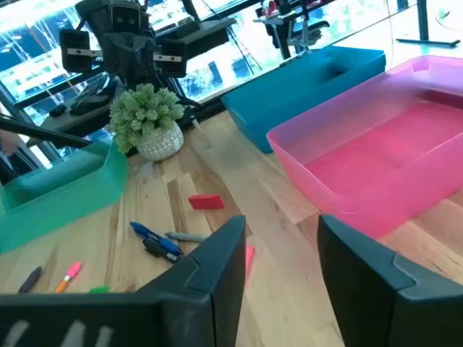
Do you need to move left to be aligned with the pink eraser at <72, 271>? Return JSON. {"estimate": true}
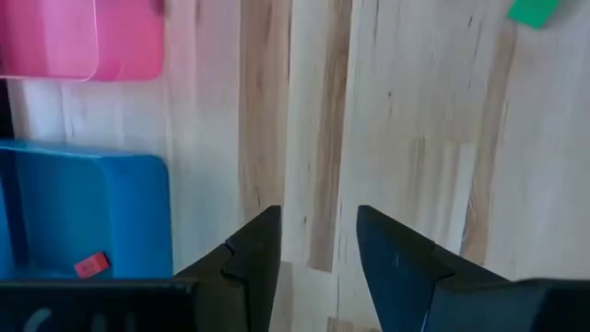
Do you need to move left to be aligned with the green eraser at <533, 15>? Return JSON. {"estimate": false}
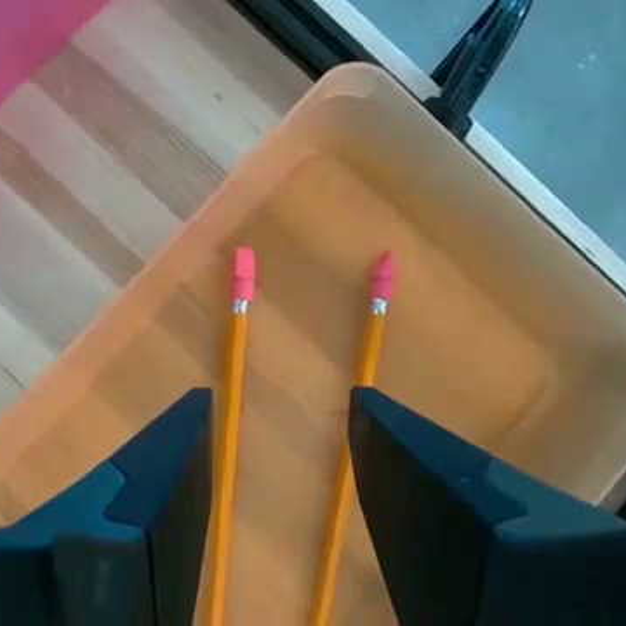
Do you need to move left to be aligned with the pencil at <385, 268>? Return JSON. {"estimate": false}
